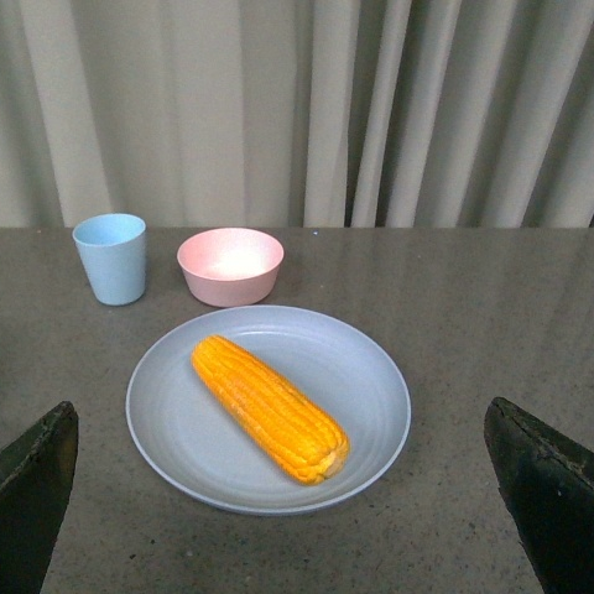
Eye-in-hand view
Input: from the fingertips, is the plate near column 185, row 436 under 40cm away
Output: Yep
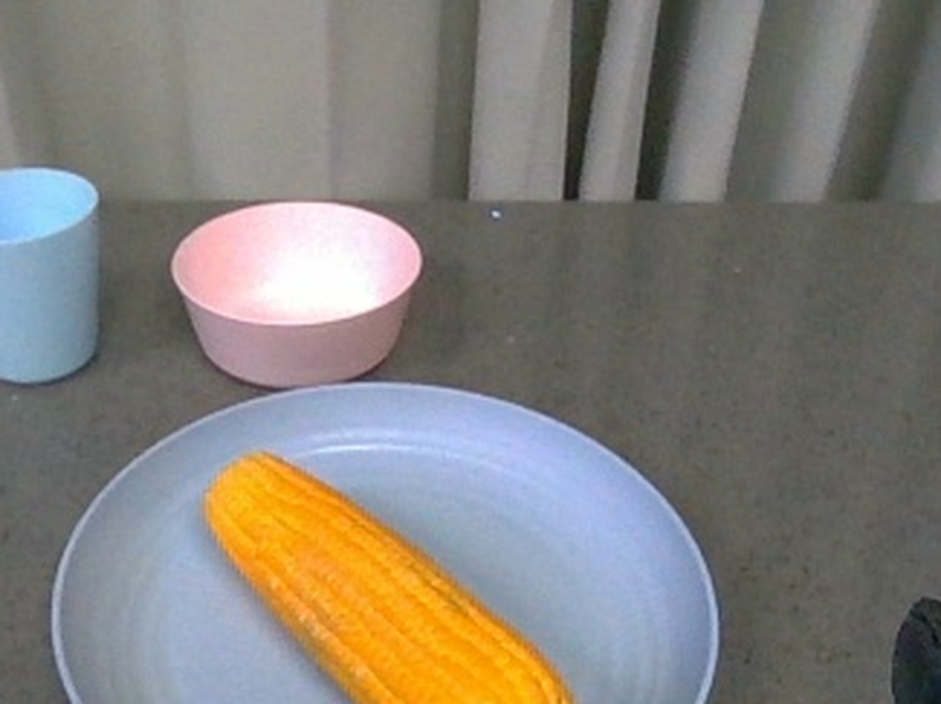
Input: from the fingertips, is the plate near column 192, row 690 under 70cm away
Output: Yep
